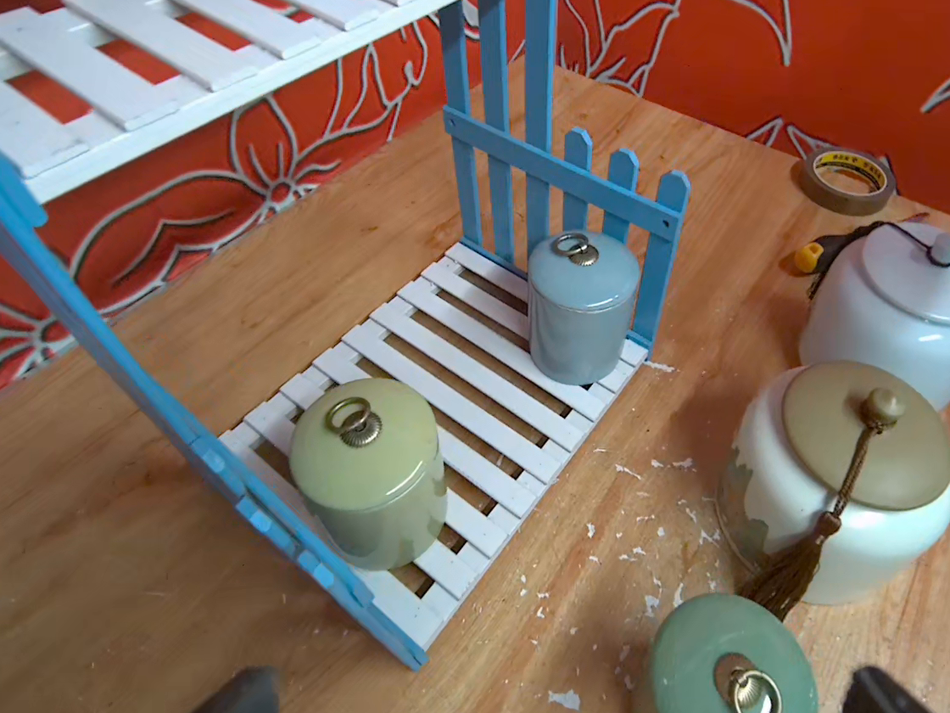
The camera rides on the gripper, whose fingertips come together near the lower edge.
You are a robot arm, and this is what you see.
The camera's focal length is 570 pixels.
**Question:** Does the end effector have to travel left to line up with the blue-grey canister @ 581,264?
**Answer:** Nope.

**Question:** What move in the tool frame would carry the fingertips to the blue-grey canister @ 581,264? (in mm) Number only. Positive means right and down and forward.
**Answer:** [19, 30, 325]

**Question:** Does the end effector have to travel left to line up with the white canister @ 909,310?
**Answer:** Nope.

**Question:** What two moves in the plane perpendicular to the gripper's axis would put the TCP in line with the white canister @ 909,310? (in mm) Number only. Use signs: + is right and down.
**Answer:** [244, 55]

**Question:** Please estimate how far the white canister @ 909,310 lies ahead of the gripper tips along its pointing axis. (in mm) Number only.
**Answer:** 304

